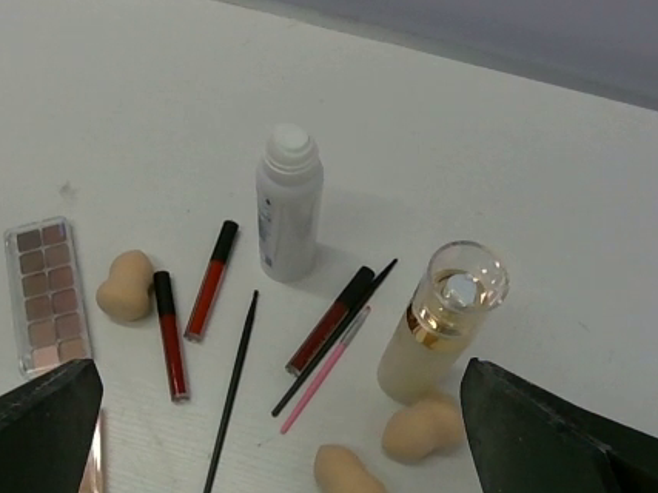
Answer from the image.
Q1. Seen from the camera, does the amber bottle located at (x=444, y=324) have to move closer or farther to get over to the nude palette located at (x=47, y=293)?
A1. Farther.

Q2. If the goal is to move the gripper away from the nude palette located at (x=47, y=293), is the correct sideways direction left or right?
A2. Right.

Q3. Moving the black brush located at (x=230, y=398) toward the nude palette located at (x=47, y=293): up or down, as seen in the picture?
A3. Up.

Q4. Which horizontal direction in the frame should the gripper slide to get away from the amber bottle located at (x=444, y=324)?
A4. Left.

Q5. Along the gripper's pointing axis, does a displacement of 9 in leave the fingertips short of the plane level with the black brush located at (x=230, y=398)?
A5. No.

